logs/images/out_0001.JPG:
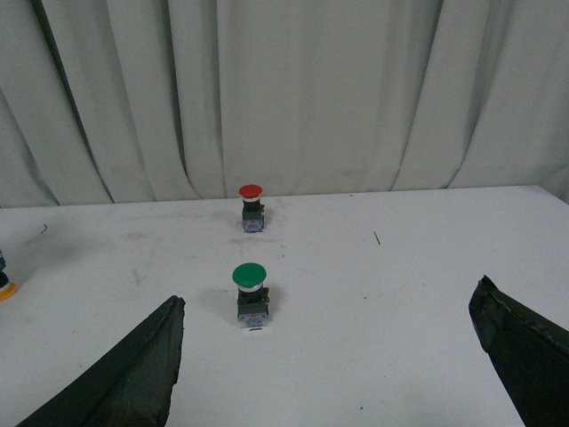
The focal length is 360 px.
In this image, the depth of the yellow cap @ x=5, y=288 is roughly 48.7 centimeters.
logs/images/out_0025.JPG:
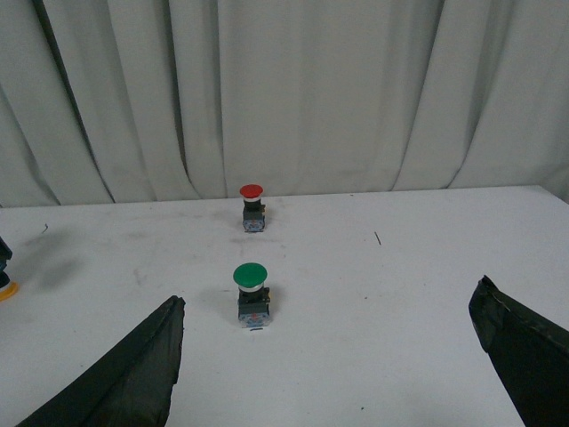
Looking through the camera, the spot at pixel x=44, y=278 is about 51.7 centimeters away.
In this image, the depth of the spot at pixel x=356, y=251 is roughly 55.3 centimeters.
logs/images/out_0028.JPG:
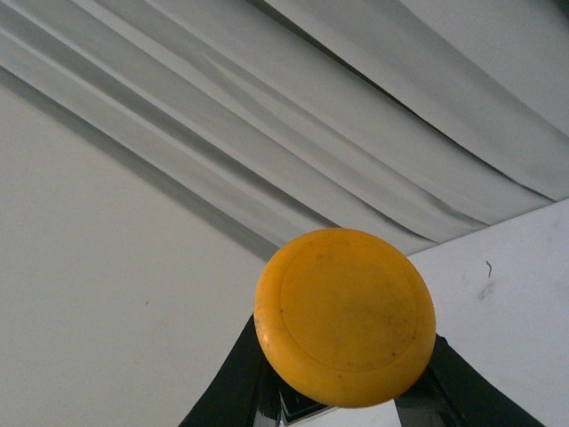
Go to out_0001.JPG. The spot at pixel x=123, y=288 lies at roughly 49.4 centimeters from the camera.
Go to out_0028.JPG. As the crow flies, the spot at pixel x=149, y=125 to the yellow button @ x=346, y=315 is 75.5 centimeters.
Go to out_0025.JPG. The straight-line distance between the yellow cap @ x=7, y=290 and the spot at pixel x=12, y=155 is 28.4 centimeters.
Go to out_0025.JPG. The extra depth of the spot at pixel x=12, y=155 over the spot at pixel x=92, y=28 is 11.3 centimeters.
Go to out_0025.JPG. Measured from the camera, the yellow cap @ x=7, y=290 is 48.8 centimeters away.
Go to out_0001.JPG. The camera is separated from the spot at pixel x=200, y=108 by 59.0 centimeters.
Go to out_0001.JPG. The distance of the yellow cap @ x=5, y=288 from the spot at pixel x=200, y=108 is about 38.8 centimeters.
